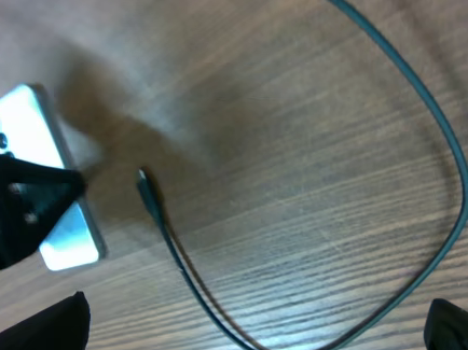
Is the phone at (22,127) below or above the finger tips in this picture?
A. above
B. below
A
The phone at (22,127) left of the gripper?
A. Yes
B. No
A
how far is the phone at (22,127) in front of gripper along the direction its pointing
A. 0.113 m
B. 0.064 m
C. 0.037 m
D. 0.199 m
D
